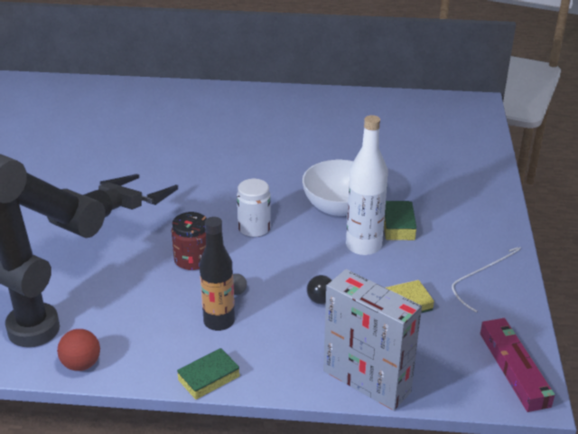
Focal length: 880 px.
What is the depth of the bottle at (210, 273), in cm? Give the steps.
Real size ~ 5.8 cm
Edges: (199, 274), (232, 273)
Apparent size = sqrt((232 - 199)**2 + (274 - 273)**2) = 33 px
Distance = focal length * real size / apparent size = 880 * 5.8 / 33 = 154.7 cm
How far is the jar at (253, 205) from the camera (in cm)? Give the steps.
Real size ~ 12.1 cm
Edges: (253, 179), (253, 236)
Apparent size = 236 - 179 = 57 px
Distance = focal length * real size / apparent size = 880 * 12.1 / 57 = 186.8 cm
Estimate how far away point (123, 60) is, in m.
2.45
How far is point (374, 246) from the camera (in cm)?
181.8
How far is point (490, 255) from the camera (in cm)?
182.5
